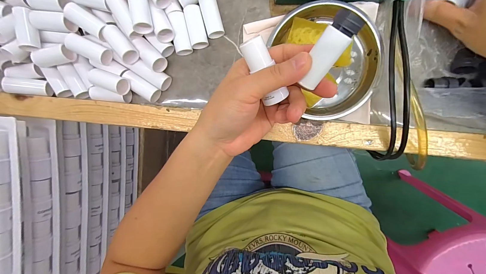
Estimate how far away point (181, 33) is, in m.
0.261
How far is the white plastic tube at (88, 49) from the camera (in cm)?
25.7
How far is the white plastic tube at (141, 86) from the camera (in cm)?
27.6
